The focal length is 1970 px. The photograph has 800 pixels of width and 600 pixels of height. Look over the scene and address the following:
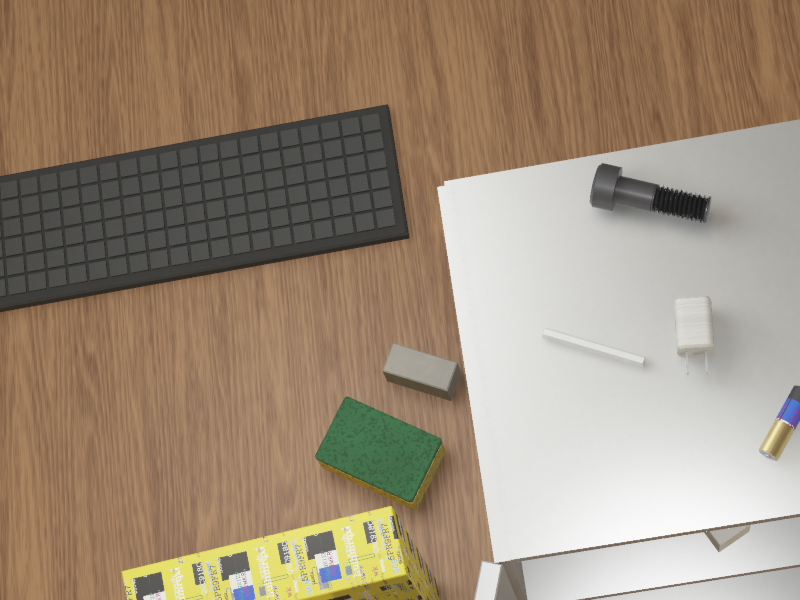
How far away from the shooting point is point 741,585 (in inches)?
64.24

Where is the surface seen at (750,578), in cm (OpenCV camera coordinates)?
(29.1, 23.1, 163.3)

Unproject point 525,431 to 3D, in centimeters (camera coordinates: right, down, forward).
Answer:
(8.4, 8.8, 131.5)

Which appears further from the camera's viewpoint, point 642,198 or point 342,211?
point 342,211

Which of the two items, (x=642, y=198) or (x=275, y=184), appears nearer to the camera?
(x=642, y=198)

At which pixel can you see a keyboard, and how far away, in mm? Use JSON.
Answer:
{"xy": [200, 208], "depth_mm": 1794}

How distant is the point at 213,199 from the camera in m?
1.797

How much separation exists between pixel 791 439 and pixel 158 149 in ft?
2.466

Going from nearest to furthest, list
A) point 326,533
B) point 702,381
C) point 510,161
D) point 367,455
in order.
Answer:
point 702,381
point 326,533
point 367,455
point 510,161

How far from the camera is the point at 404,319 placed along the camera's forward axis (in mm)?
1753

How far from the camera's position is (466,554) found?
5.511ft

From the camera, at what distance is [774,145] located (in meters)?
1.357

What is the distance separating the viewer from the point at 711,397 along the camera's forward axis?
1306mm

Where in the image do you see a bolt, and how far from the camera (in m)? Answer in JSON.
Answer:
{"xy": [644, 195], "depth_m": 1.331}

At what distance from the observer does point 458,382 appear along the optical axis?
1.729 metres

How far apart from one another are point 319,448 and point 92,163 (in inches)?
14.22

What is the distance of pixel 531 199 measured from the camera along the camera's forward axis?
1367mm

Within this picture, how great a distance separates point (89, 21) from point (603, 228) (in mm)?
725

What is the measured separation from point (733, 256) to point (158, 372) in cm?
62.6
